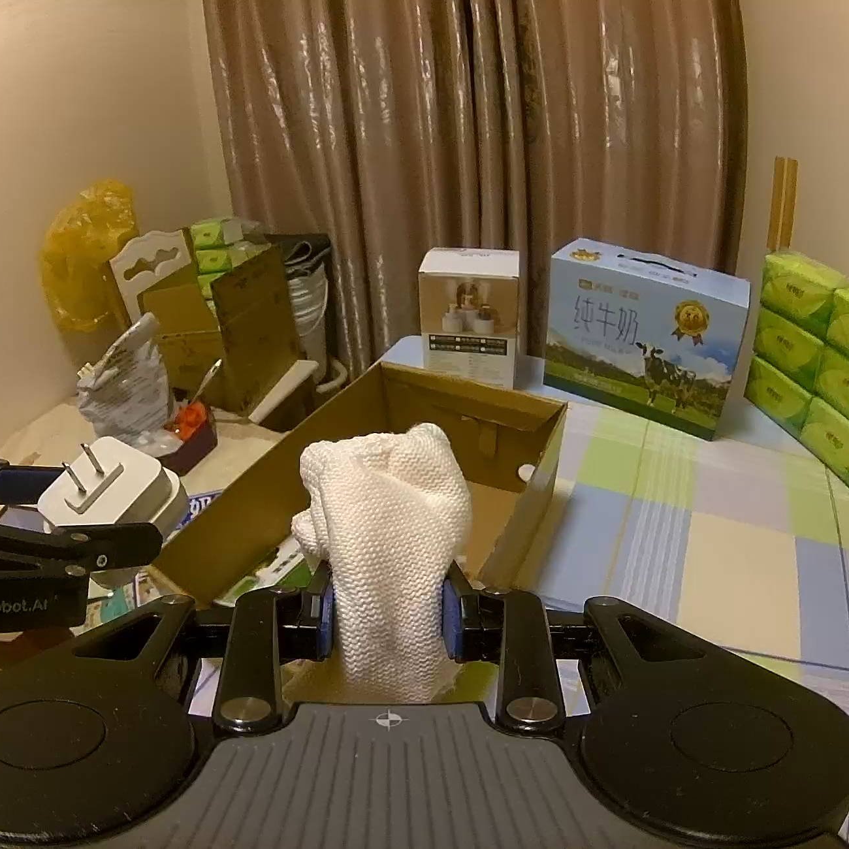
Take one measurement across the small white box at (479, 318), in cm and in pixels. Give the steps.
Real size: about 14.4 cm
Endpoints: (420, 318), (526, 318)
Size in pixels = 526 - 420 = 106 px
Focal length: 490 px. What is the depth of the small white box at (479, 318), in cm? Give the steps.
Depth = focal length * real size / size in pixels = 490 * 14.4 / 106 = 66.6 cm
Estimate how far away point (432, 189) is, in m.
1.422
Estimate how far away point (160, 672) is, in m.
0.064
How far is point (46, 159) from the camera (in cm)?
107.0
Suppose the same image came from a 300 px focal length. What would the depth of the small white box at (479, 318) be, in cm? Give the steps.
Depth = focal length * real size / size in pixels = 300 * 14.4 / 106 = 40.8 cm
